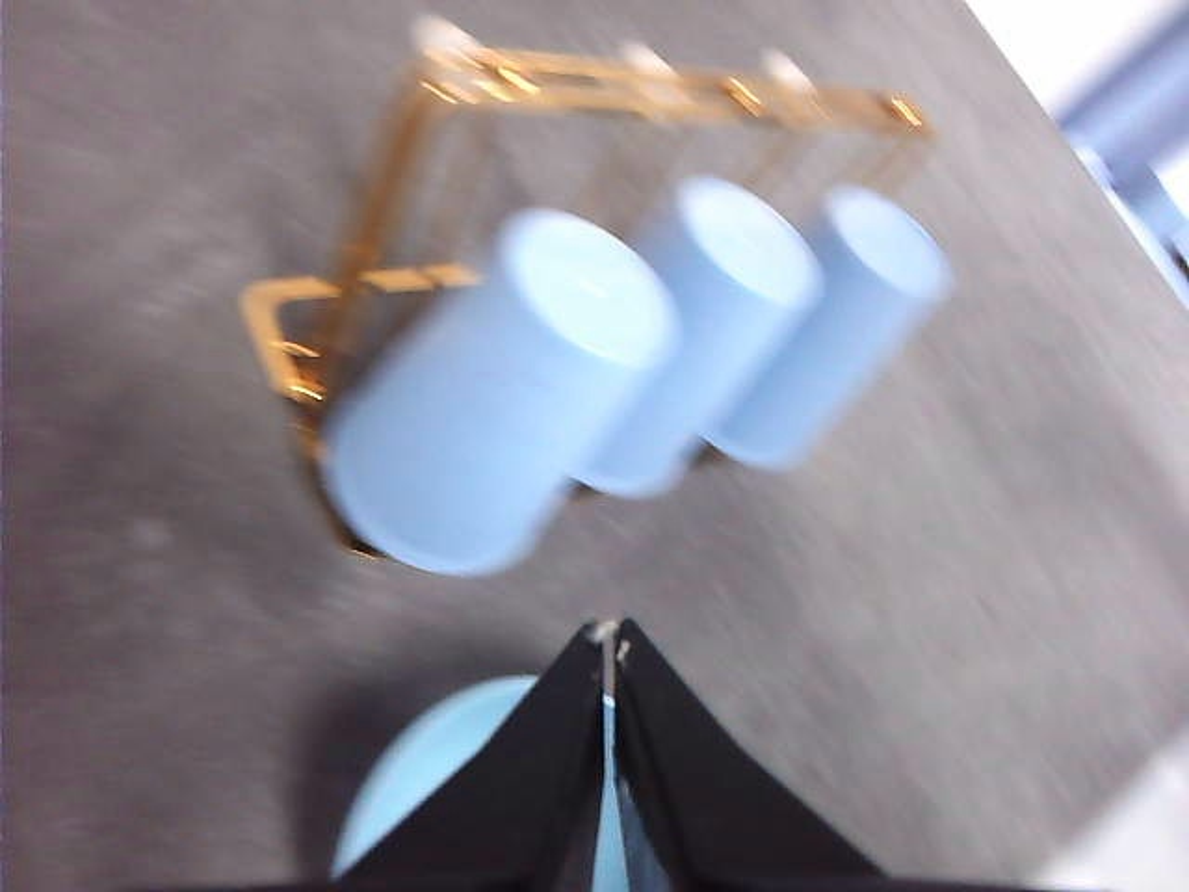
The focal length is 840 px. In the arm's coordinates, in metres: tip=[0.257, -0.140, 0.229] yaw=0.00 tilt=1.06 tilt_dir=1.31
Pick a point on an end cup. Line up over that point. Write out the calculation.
End cup: at (493, 419)
Going straight down, the gripper lands at: (344, 889)
Error right in the picture ≈ 0.000 m
Error up in the picture ≈ 0.105 m
Picture right, in the arm's axes = (cos(yaw), sin(yaw)) = (cos(0.00), sin(0.00)) = (1.000, 0.000)
Picture up, in the arm's axes = (-sin(yaw), cos(yaw)) = (0.000, 1.000)
Move = error right · picture right + error up · picture up = 0.000 · (1.000, 0.000) + 0.105 · (0.000, 1.000) = (0.000, 0.105) m
Target = tip + move = (0.257, -0.140) + (0.000, 0.105) = (0.257, -0.035) m
Distance to move = √(0.000² + 0.105²) = 0.105 m
Lined up before moving (within 0.02 m)? 0.105 ≥ 0.02, so no
